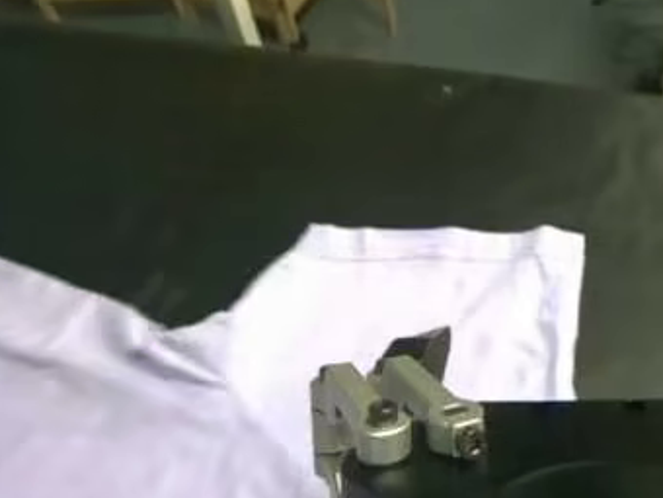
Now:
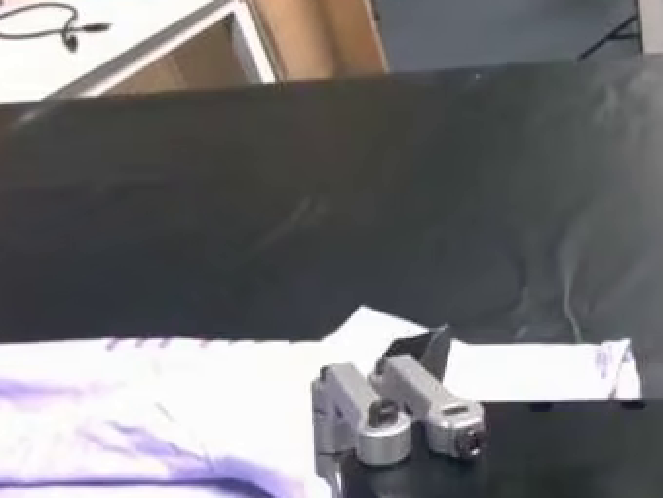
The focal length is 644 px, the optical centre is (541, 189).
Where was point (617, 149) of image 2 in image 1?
[611, 280]
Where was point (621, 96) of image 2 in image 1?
[632, 174]
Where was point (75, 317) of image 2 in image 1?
out of view
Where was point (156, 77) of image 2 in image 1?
out of view
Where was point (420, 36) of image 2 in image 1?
out of view
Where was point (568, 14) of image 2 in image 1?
out of view
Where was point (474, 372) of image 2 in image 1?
out of view
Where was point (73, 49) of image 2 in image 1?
out of view
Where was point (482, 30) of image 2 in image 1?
out of view
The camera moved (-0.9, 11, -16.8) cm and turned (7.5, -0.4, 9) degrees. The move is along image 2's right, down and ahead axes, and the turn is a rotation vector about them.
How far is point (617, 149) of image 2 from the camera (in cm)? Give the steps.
Same point in image 1: (611, 280)
Lens distortion: small
Without the rotation = (611, 280) rotated by (-7.5, 0.4, -9) degrees = (638, 355)
Shift in y = 355 - 149 = 206 px
Pixels from centre = 355 - 189 = 166 px
Depth = (focal length * move down - pixels from centre * move ahead) / shift = (644 * 11 - 166 * (-16.8)) / 206 = (7084 - (-2788.8)) / 206 = 9872.8 / 206 = 47.9 cm
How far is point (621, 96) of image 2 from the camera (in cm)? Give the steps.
Same point in image 1: (632, 174)
Lens distortion: small
Without the rotation = (632, 174) rotated by (-7.5, 0.4, -9) degrees = (640, 244)
Shift in y = 244 - 96 = 148 px
Pixels from centre = 244 - 189 = 55 px
Depth = (focal length * move down - pixels from centre * move ahead) / shift = (644 * 11 - 55 * (-16.8)) / 148 = (7084 - (-924)) / 148 = 8008 / 148 = 54.1 cm
